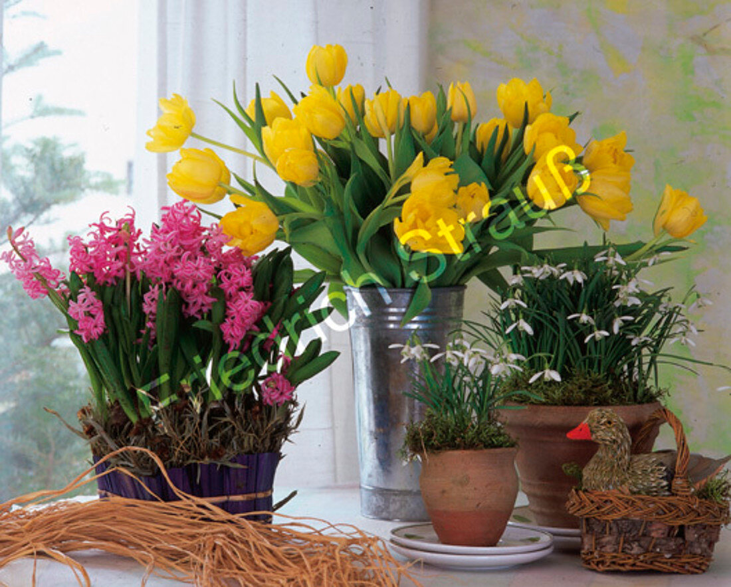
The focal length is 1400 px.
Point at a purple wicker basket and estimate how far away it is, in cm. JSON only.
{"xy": [205, 483], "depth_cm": 142.4}
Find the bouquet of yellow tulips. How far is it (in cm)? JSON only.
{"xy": [406, 180], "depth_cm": 155.2}
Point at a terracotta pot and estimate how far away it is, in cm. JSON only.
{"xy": [557, 453], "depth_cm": 150.3}
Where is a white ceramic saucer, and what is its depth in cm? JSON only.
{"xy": [469, 558], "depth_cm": 138.5}
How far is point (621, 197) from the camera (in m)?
1.609
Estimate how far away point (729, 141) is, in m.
2.163
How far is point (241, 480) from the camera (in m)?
1.440
